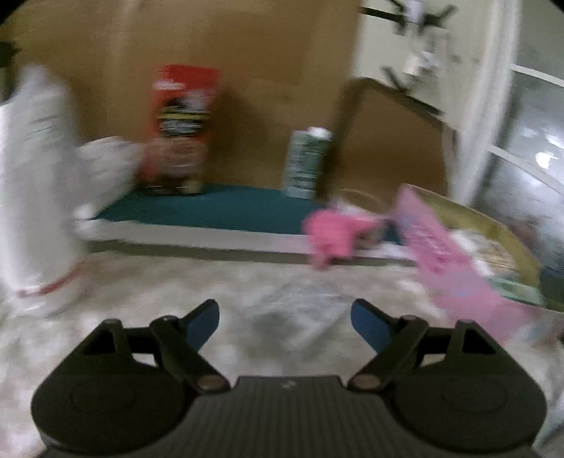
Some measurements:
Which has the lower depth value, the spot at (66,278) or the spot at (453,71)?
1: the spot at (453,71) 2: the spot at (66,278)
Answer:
2
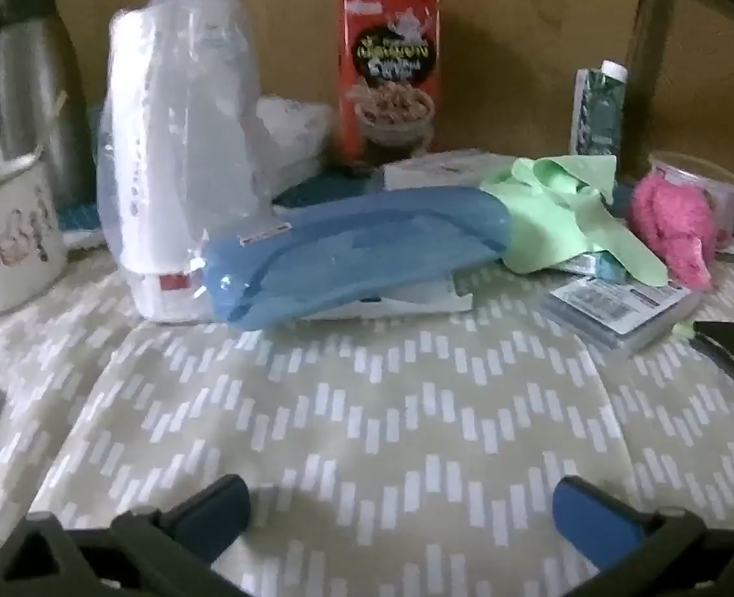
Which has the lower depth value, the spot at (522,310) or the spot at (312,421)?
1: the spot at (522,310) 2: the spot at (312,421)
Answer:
2
